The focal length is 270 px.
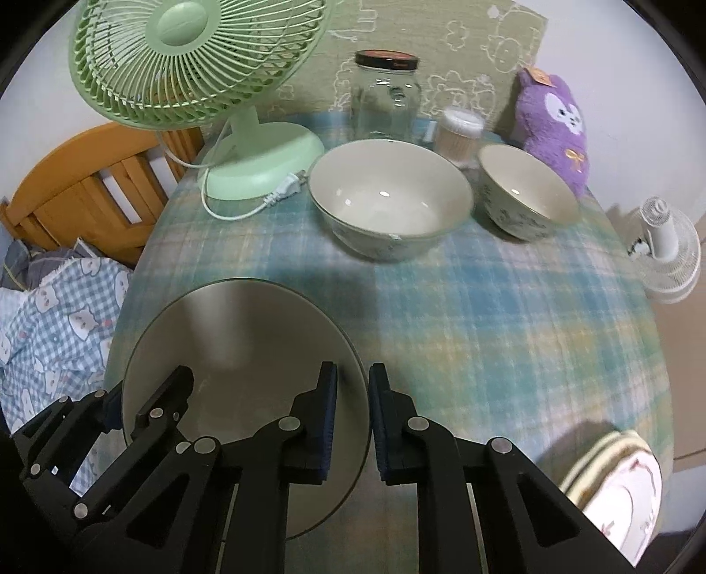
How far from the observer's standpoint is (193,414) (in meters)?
0.129

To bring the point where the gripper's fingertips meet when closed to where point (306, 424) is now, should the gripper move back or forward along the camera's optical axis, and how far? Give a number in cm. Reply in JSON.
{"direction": "back", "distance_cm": 5.1}

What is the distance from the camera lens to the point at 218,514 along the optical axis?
0.166ft

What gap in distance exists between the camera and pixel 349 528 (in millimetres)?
136

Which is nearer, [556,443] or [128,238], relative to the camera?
[556,443]

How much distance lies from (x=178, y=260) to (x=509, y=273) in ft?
1.087

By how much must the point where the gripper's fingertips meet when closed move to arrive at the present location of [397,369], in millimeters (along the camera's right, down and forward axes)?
(33, 12, 62)

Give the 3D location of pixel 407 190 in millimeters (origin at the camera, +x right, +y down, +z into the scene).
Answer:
(51, -102, 229)

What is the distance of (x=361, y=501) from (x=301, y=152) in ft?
1.162

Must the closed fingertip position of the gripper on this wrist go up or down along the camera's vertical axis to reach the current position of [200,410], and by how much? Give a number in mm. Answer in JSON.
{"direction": "down", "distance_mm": 27}

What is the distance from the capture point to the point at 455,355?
19.6 cm

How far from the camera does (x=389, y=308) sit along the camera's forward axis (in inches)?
8.44

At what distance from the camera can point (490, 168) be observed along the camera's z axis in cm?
23.1

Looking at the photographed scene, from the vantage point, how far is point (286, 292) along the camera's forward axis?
12.6 cm

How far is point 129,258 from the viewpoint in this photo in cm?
58.9

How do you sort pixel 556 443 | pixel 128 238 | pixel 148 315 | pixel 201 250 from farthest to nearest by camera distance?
pixel 128 238 → pixel 201 250 → pixel 148 315 → pixel 556 443

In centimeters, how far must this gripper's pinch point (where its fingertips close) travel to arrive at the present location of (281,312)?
4.7

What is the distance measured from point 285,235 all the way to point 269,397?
0.510 ft

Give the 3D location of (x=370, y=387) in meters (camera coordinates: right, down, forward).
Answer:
(0.007, 0.033, 0.102)

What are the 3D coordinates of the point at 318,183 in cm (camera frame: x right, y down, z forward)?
(-2.5, -9.0, 19.1)

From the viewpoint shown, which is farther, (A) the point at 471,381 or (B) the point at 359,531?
(A) the point at 471,381

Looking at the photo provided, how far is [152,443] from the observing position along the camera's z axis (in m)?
0.073

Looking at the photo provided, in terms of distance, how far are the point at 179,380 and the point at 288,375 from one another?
0.205ft

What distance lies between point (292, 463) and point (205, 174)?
32.8cm

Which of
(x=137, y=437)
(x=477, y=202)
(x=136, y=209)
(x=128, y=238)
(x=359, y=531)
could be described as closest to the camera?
(x=137, y=437)

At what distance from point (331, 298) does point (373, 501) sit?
0.157 metres

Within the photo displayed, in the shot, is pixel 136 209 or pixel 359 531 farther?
pixel 136 209
